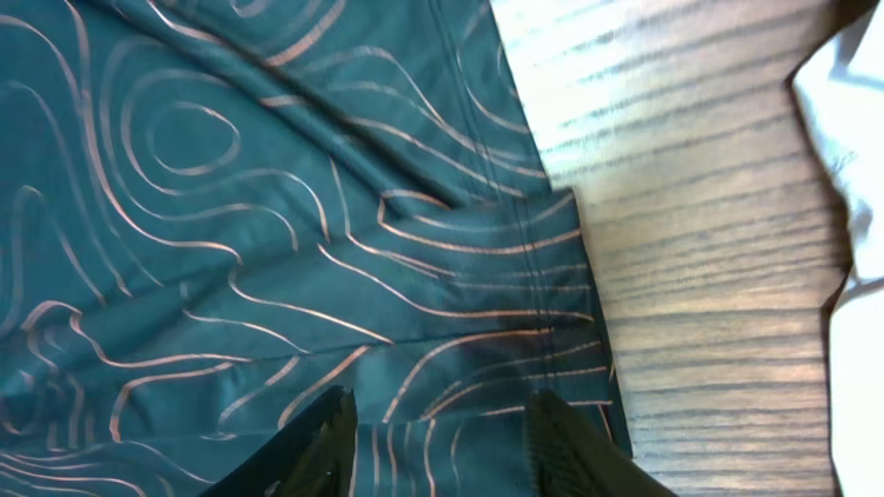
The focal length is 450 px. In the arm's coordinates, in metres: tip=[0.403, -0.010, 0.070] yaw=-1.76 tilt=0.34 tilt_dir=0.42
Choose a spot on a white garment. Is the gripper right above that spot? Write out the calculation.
White garment: at (839, 82)
Where the gripper would land: (479, 307)
Error right in the image ≈ 0.100 m
Error up in the image ≈ 0.075 m
Image right, in the arm's axes = (cos(yaw), sin(yaw)) = (cos(-1.76), sin(-1.76)) = (-0.188, -0.982)
Image up, in the arm's axes = (-sin(yaw), cos(yaw)) = (0.982, -0.188)
Move = error right · image right + error up · image up = 0.100 · (-0.188, -0.982) + 0.075 · (0.982, -0.188) = (0.055, -0.112) m
New position = tip + move = (0.403, -0.010) + (0.055, -0.112) = (0.458, -0.122) m
Distance to move = √(0.055² + (-0.112)²) = 0.125 m
Lined up (within 0.02 m)? 0.125 ≥ 0.02, so no
